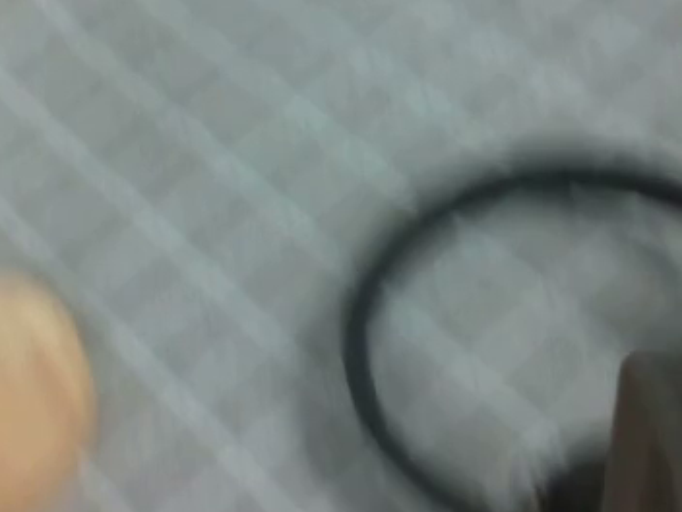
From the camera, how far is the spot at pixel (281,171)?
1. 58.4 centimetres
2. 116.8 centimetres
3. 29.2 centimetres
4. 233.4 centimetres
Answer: 1.
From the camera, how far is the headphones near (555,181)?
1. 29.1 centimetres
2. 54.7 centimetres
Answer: 2.
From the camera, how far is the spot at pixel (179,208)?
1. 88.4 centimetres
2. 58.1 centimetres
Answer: 2.
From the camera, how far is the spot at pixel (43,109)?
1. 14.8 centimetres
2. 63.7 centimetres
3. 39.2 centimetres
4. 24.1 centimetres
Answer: 2.
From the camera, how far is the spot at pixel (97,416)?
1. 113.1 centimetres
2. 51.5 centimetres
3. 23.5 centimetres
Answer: 2.
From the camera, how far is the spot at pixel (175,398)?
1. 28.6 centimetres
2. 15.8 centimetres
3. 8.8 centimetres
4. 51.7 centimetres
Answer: 4.
